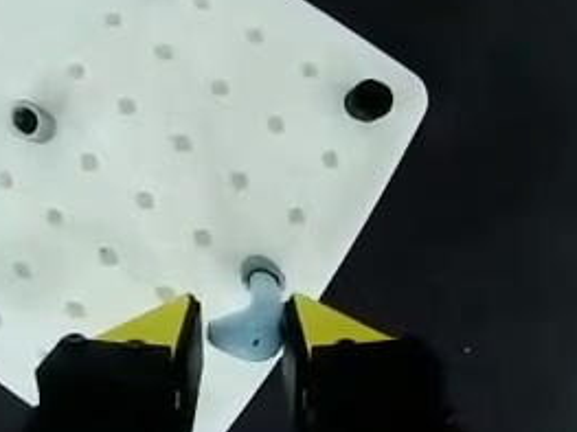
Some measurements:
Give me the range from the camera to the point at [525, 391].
166mm

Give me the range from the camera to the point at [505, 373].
163mm

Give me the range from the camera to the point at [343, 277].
149mm

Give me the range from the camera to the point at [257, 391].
145mm

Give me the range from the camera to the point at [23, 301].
124mm

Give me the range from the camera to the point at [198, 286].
134mm

